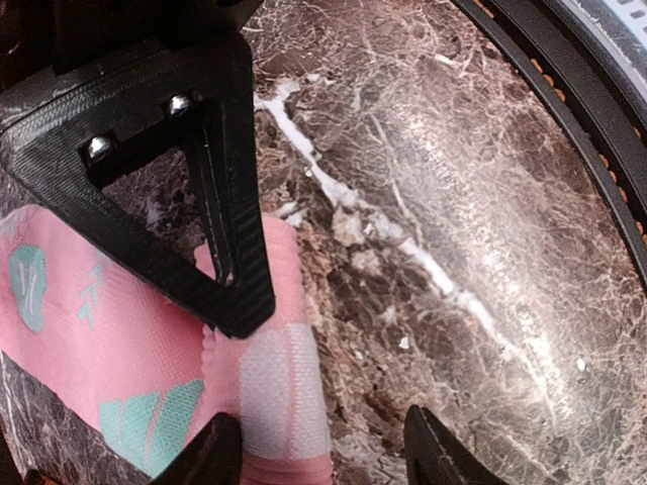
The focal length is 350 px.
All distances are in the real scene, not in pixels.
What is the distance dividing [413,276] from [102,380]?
0.412 feet

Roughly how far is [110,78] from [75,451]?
7.42 inches

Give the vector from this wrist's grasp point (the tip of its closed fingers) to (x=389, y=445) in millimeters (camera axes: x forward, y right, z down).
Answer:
(16, 24, 18)

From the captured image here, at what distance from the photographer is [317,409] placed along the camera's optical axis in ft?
0.307

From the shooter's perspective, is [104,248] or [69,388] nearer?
[104,248]

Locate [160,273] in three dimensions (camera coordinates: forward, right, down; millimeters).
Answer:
(76, -37, 7)

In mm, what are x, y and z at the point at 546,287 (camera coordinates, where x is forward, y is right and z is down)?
(105, 83, 16)

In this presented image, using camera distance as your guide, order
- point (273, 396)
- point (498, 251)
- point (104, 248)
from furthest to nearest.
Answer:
point (498, 251) → point (273, 396) → point (104, 248)

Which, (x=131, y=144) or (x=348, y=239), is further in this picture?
(x=348, y=239)

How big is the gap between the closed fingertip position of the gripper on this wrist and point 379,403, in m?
0.028

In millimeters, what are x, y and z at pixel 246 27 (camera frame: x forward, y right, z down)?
(148, -34, -108)

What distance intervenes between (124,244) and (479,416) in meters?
0.123

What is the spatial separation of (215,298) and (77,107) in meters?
0.057

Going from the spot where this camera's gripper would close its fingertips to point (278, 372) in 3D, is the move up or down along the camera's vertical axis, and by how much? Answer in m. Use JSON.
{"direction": "up", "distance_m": 0.018}

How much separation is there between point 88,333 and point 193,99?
4.18 inches

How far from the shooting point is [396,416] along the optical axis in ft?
0.361

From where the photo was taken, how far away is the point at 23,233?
144mm

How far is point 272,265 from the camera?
104 millimetres

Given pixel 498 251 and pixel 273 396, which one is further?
pixel 498 251

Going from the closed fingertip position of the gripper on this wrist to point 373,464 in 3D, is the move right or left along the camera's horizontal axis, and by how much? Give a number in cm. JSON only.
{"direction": "right", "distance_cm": 1.9}

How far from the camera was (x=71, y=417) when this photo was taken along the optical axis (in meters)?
0.137

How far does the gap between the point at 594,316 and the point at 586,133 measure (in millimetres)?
75

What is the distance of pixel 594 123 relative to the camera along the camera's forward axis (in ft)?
0.355

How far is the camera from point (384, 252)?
0.119m

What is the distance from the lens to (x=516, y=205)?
112mm

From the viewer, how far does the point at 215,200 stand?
0.297 ft

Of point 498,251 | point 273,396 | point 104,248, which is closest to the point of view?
point 104,248
